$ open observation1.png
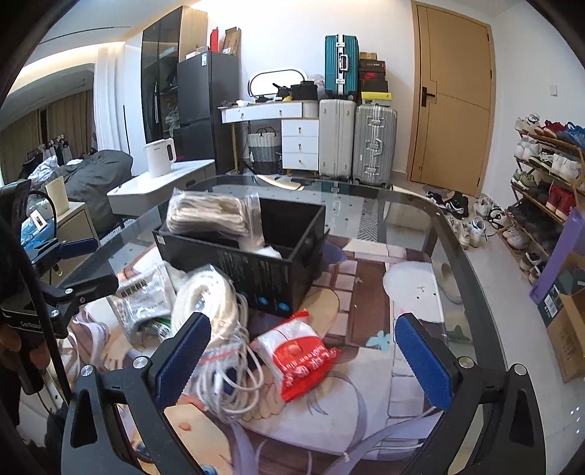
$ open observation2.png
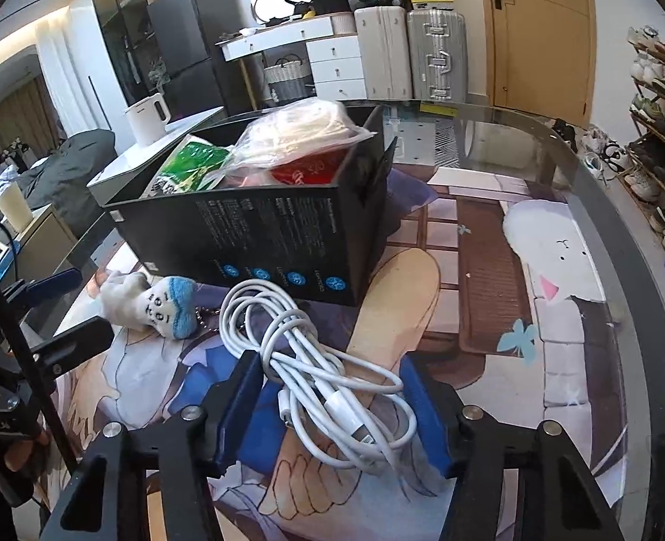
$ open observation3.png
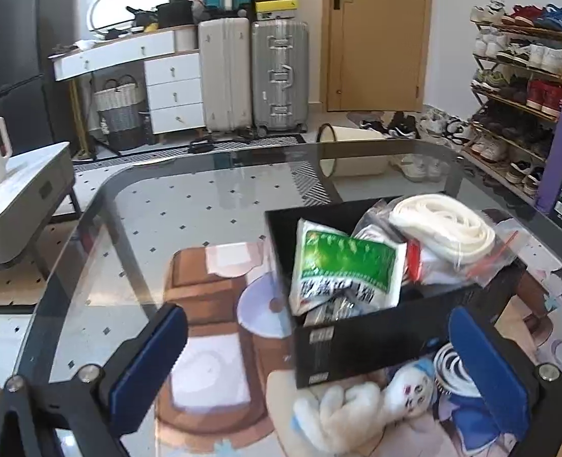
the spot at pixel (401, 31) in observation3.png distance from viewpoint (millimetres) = 2016
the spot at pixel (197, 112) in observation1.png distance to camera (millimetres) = 1813
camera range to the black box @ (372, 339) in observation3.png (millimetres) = 178
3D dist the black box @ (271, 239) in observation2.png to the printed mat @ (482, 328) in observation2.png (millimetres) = 115
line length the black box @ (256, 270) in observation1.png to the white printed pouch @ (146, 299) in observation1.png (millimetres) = 127
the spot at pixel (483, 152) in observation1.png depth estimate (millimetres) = 1629
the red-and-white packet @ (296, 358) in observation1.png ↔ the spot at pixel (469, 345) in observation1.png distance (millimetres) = 187
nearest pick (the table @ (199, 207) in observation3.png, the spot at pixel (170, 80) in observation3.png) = table @ (199, 207) in observation3.png
